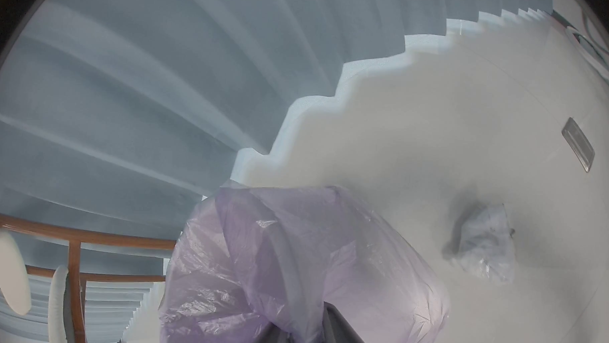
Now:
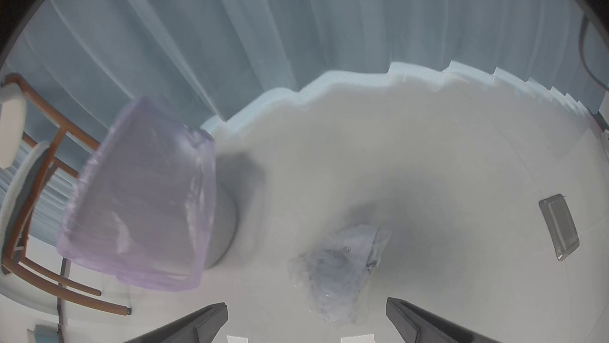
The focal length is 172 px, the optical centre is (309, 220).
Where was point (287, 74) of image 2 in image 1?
[319, 81]
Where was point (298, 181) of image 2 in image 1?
[403, 187]
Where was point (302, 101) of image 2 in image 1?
[338, 103]
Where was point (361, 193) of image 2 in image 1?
[462, 178]
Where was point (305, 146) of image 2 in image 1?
[383, 150]
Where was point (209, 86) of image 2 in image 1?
[241, 122]
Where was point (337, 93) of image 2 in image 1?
[370, 85]
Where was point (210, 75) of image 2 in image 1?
[237, 109]
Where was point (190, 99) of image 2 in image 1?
[210, 145]
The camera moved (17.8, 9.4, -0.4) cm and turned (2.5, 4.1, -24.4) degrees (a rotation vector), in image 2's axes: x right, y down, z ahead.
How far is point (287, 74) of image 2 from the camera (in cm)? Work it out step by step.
In image 1: (319, 81)
Lens distortion: too large to triangulate
Estimated depth ≈ 35.4 cm
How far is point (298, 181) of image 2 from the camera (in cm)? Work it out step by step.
In image 1: (403, 187)
Lens distortion: too large to triangulate
Estimated depth ≈ 30.6 cm
